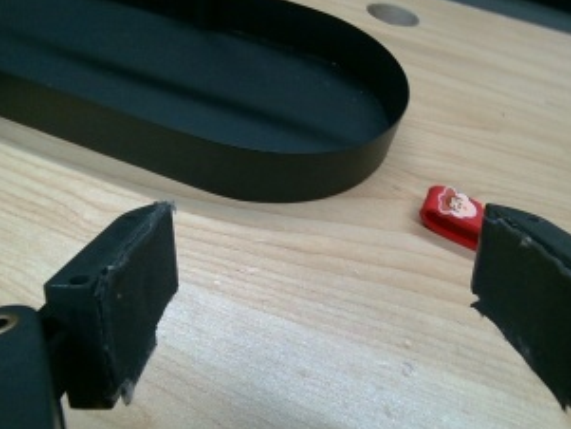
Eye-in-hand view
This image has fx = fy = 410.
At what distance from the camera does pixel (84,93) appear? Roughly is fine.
approx. 0.22m
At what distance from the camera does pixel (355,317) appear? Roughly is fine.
approx. 0.15m
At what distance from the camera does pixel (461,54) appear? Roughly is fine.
approx. 0.34m
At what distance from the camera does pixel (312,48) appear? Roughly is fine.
approx. 0.28m
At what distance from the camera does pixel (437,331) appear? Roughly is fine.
approx. 0.16m
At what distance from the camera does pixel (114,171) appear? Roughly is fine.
approx. 0.19m
